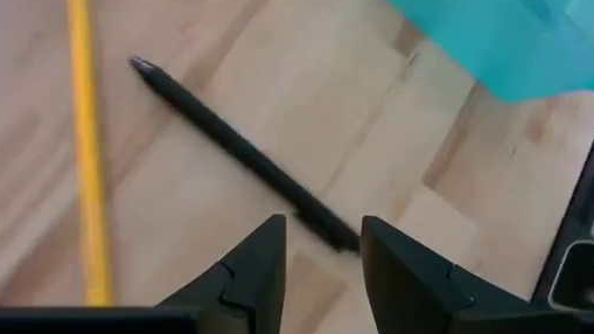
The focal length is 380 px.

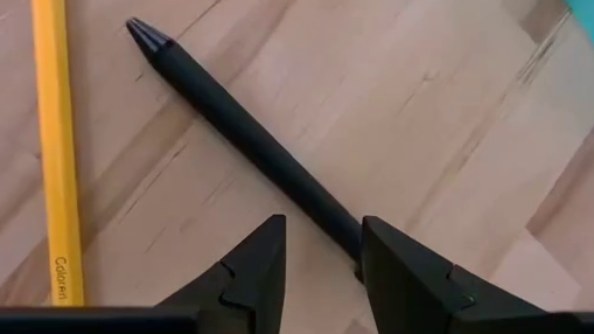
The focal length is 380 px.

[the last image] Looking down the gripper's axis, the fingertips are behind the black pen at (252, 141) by 1.2 centimeters.
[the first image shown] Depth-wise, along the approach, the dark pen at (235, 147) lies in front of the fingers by 7.3 centimeters.
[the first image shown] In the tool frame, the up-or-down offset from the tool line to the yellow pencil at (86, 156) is 0.6 centimeters up.
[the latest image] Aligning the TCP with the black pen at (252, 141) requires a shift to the left.
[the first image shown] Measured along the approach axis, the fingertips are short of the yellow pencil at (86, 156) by 5.5 centimeters.
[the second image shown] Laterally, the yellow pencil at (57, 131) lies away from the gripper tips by 7.3 centimeters to the left.
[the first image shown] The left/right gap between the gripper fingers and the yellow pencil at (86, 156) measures 9.9 centimeters to the left.
